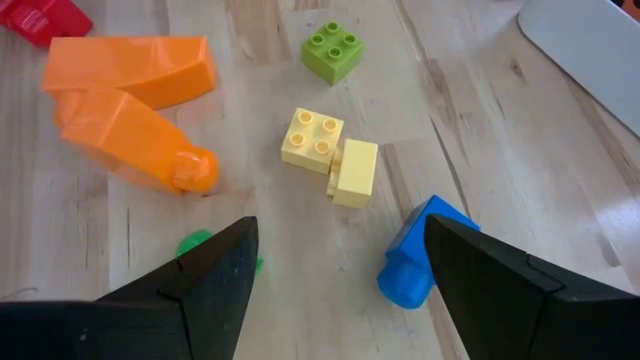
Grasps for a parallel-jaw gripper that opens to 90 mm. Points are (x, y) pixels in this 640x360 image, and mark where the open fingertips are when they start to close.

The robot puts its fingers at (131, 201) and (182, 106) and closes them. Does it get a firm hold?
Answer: Yes

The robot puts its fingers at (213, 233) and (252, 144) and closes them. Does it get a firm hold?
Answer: No

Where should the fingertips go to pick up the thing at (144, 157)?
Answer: [[136, 195], [175, 108]]

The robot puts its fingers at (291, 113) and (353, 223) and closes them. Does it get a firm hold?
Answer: Yes

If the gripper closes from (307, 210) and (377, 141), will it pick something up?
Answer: Yes

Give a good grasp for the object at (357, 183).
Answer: [[273, 150], [379, 170]]

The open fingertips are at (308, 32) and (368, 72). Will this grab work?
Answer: Yes

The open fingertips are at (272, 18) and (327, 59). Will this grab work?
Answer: No

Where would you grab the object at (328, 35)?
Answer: [[304, 36], [360, 78]]

